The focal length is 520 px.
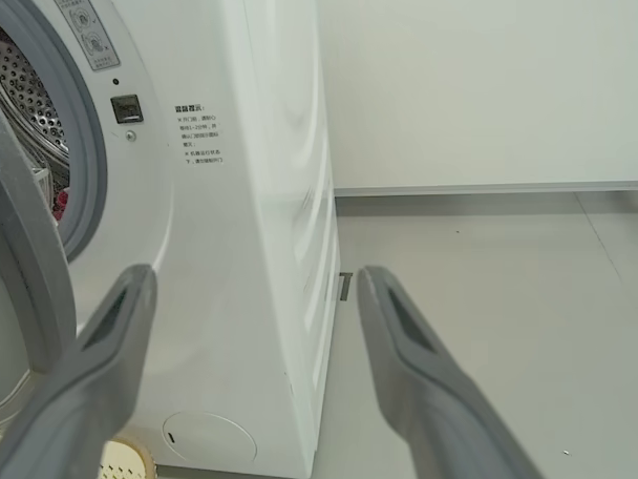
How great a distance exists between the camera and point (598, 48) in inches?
34.13

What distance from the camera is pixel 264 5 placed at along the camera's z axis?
0.410 meters

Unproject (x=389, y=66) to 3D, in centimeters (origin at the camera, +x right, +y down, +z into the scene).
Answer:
(11.2, -28.6, 90.6)

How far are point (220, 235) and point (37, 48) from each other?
0.191 metres

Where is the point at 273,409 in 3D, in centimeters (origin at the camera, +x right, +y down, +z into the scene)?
(-4.6, 17.0, 51.5)

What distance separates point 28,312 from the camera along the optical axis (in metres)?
0.262

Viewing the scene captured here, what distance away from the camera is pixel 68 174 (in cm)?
45.8

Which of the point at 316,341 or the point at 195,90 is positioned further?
the point at 316,341

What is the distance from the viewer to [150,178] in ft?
1.325

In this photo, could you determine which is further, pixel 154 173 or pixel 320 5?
pixel 320 5

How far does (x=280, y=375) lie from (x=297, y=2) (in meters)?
0.375

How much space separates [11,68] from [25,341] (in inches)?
10.16

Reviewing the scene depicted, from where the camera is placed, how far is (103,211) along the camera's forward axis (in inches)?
16.85

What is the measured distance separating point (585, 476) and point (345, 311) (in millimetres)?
389

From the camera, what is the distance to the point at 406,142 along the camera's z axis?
97.8 cm

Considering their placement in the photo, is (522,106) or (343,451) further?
(522,106)

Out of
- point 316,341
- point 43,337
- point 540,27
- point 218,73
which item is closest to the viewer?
point 43,337

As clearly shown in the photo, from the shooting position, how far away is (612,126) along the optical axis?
0.935 m

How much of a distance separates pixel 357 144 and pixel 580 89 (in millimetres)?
357

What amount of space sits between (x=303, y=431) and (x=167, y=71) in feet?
1.265

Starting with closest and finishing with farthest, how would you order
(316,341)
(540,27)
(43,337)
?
(43,337), (316,341), (540,27)

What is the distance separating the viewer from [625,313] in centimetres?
82.0

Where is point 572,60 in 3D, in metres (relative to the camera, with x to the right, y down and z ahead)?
(0.384, -0.275, 0.880)
